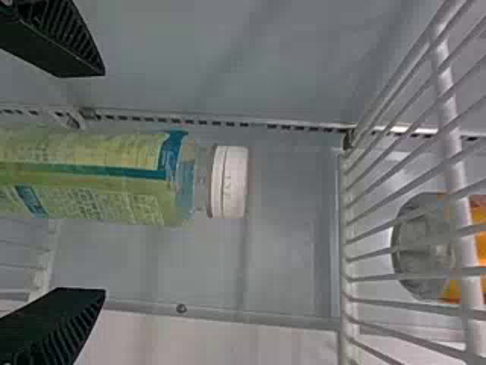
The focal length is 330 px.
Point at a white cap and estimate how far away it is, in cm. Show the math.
Location: (230, 183)
Edge pixels: (228, 146), (228, 216)
Size in the image = 216 - 146 = 70 px
Actual size ≈ 3.6 cm
Distance = focal length * actual size / size in the image = 330 * 3.6 / 70 = 17.0 cm
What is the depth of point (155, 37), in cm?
23.2
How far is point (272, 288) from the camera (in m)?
0.327
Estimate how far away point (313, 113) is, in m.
0.310
